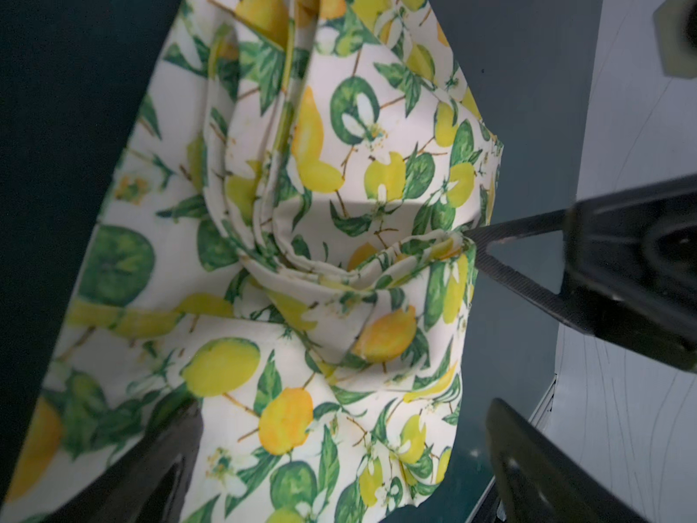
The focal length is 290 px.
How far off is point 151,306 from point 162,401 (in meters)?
0.028

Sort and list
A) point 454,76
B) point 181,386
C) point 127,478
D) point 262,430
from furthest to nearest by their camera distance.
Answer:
point 454,76
point 262,430
point 181,386
point 127,478

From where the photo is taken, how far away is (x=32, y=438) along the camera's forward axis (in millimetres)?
68

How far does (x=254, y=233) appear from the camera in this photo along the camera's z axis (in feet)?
0.308

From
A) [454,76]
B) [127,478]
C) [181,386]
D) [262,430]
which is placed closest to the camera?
[127,478]

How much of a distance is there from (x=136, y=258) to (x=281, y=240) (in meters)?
0.041

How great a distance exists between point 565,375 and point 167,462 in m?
0.703

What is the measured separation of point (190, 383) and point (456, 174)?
0.455 ft

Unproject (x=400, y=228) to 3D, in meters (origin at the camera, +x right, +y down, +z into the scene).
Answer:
(0.023, -0.014, 0.132)

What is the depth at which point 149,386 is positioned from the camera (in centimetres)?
8.4

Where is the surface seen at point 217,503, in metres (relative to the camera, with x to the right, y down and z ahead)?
(-0.045, 0.078, 0.102)

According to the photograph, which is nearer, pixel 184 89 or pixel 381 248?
pixel 184 89

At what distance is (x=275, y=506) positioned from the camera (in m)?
0.117

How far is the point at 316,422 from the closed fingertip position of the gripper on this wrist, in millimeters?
36

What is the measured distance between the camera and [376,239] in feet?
0.414

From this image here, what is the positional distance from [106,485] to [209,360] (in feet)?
0.118

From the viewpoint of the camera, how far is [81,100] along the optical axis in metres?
0.068

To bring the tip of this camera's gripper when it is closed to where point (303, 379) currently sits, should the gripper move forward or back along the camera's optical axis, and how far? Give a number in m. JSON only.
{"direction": "forward", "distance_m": 0.024}

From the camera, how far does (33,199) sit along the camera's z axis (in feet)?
0.212

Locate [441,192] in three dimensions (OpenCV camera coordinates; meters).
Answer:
(0.045, -0.031, 0.142)

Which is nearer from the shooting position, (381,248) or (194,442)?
(194,442)

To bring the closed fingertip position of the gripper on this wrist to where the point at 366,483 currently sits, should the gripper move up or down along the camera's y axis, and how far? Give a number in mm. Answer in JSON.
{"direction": "down", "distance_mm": 55}

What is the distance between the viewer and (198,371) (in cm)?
9.3

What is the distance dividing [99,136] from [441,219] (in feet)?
0.433

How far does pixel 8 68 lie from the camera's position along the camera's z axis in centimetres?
5.9

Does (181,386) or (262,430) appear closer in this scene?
(181,386)

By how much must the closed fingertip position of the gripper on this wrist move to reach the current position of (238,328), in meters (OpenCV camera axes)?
(-0.035, -0.027, 0.006)
